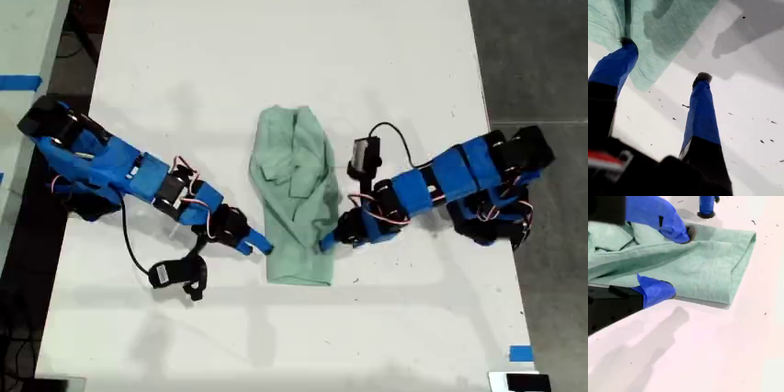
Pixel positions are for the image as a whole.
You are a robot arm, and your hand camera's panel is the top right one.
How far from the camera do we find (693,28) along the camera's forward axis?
15.3cm

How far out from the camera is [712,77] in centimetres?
17.6

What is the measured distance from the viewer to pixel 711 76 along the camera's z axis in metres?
0.176

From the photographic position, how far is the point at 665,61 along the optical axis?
20.3 cm

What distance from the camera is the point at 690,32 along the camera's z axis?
0.158 metres

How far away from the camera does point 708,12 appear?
0.135 m

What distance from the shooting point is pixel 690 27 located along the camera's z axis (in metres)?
0.155

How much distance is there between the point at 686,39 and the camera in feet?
0.543

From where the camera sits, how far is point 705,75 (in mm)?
179
